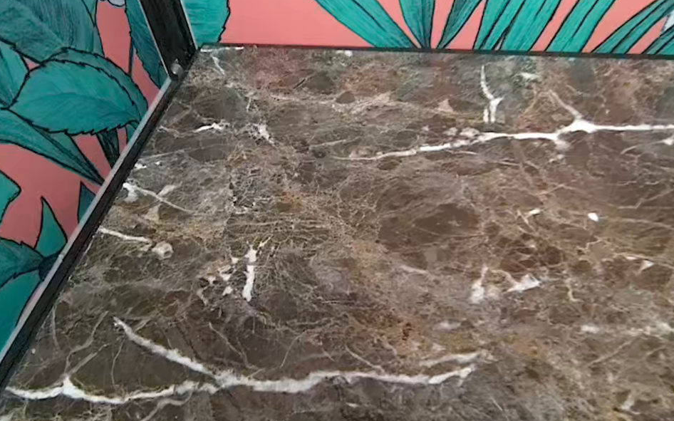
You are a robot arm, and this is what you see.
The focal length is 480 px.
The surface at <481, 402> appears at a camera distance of 25 centimeters.
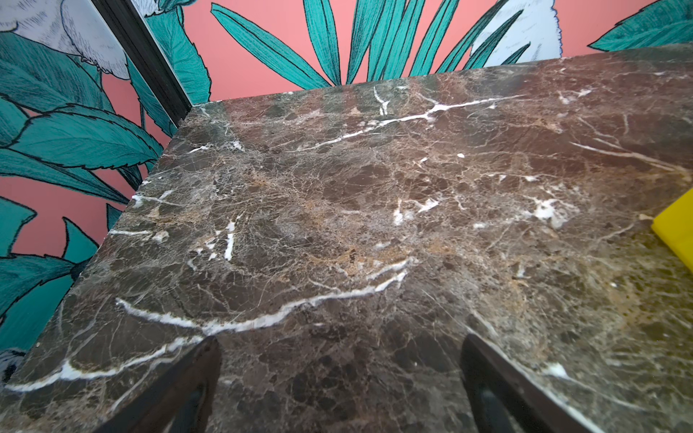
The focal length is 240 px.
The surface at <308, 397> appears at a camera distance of 13 centimeters.
